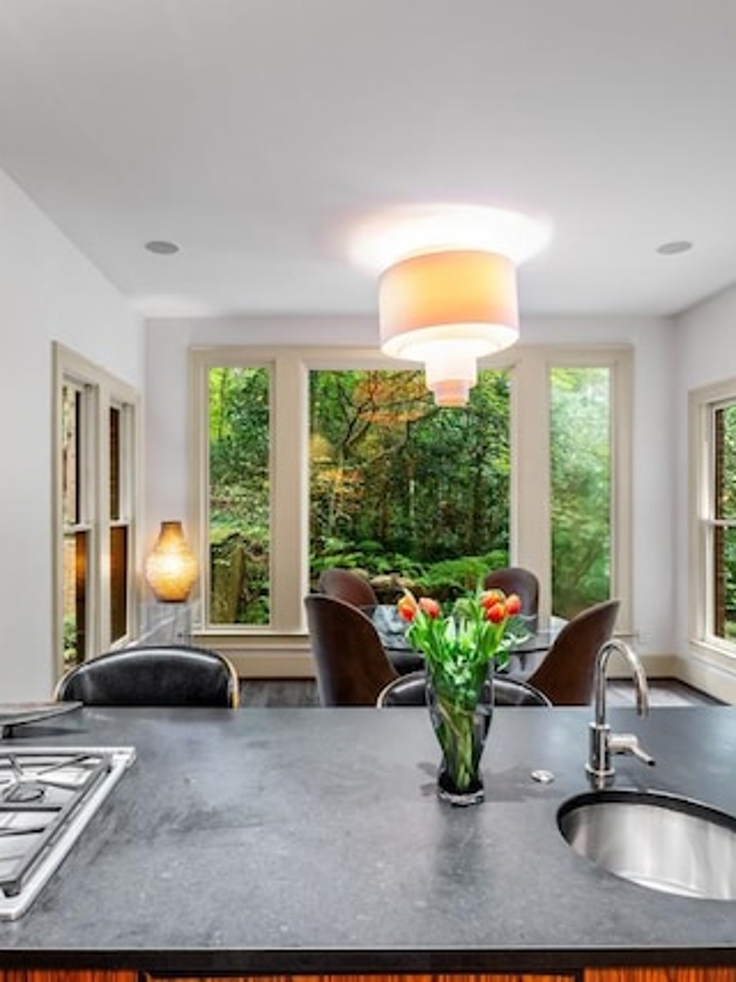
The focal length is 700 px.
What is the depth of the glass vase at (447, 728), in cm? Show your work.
Opposite edges: (483, 669), (478, 803)
Actual span ≈ 24.6 cm
Apparent span = √((483 - 478)² + (803 - 669)²) = 134 px
Distance = focal length × actual span / apparent span = 700 × 24.6 / 134 = 128.5 cm
